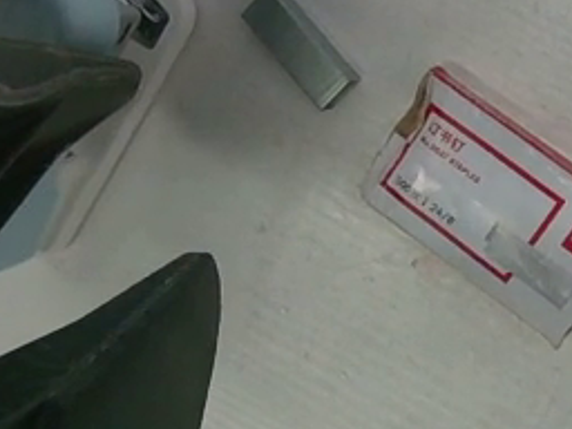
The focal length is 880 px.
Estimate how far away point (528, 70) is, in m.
0.22
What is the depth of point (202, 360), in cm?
13.8
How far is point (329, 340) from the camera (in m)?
0.26
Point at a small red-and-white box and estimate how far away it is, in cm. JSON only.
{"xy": [470, 182], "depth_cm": 22.2}
